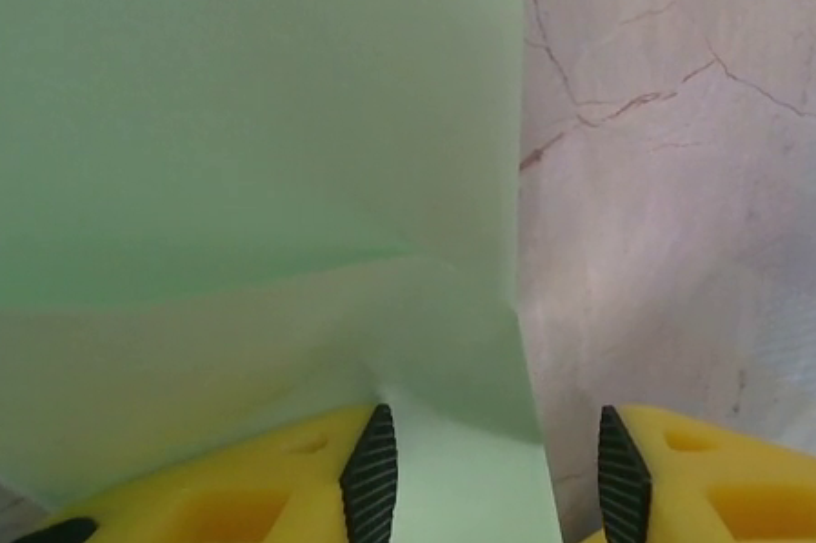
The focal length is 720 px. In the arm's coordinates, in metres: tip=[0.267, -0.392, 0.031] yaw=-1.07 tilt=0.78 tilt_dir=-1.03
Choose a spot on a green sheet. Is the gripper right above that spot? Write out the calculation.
Green sheet: pixel (218, 42)
Spot straight below the gripper: (449, 407)
Error right in the image: about -0.023 m
Error up in the image: about 0.055 m
Image right, in the arm's axes = (cos(yaw), sin(yaw)) = (cos(-1.07), sin(-1.07)) = (0.480, -0.877)
Image up, in the arm's axes = (-sin(yaw), cos(yaw)) = (0.877, 0.480)
Move = error right * image right + error up * image up = -0.023 * (0.480, -0.877) + 0.055 * (0.877, 0.480) = (0.037, 0.047) m
New position = tip + move = (0.267, -0.392) + (0.037, 0.047) = (0.304, -0.345) m
Length of the move = sqrt(0.037^2 + 0.047^2) = 0.060 m
Lined up (within 0.02 m)? 0.060 >= 0.02, so no
